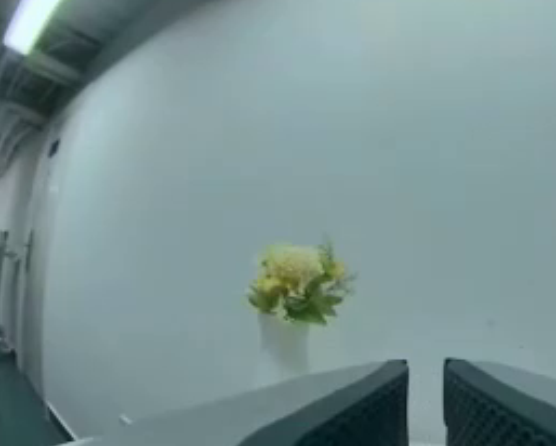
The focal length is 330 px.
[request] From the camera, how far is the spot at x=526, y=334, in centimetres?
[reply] About 39.9 cm from the camera.
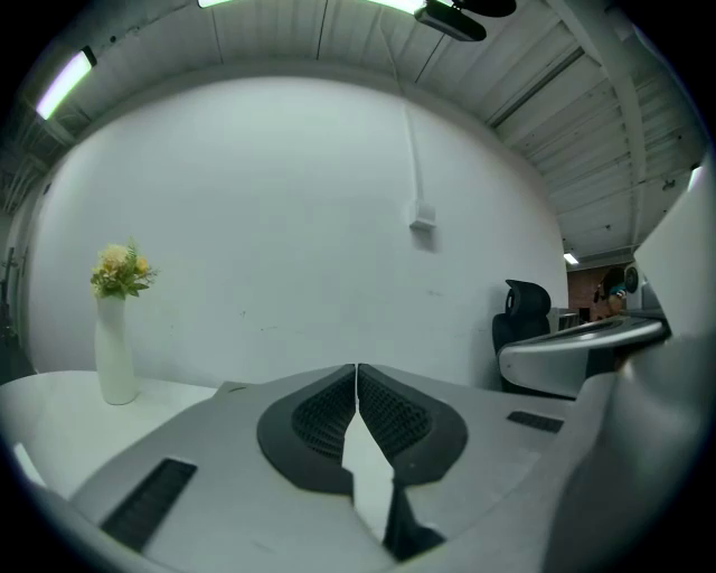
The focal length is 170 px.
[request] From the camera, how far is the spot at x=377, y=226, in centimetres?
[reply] About 52.0 cm from the camera.
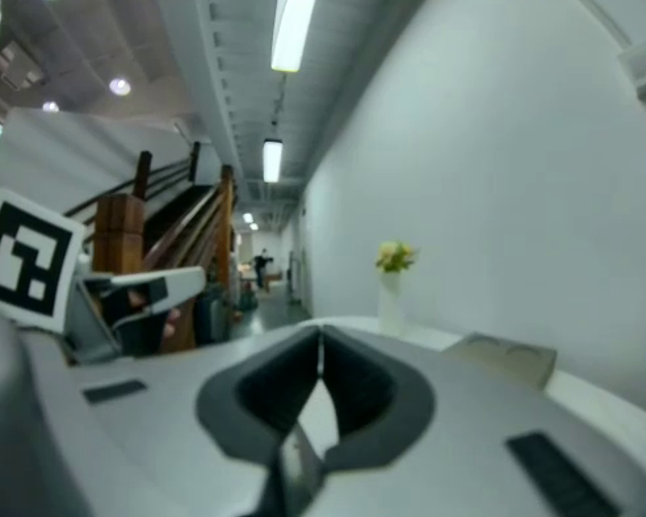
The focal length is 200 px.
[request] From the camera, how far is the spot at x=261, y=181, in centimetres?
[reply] About 344.0 cm from the camera.
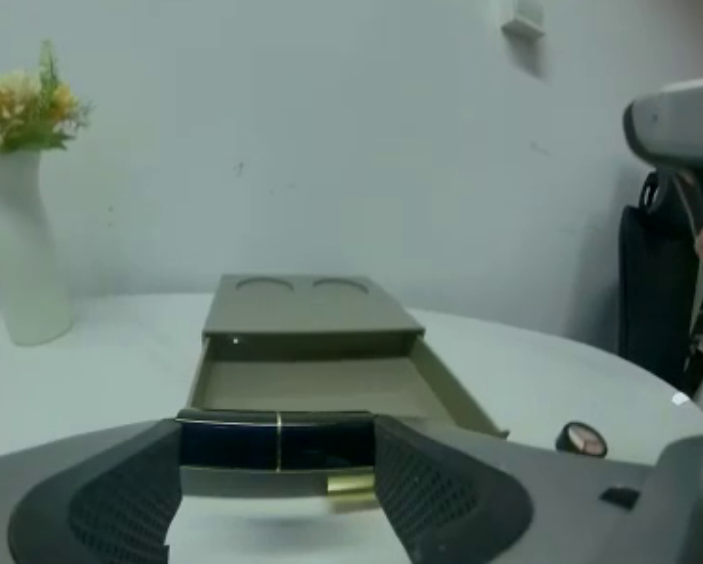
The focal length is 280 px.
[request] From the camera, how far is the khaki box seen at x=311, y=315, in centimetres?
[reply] About 31.8 cm from the camera.
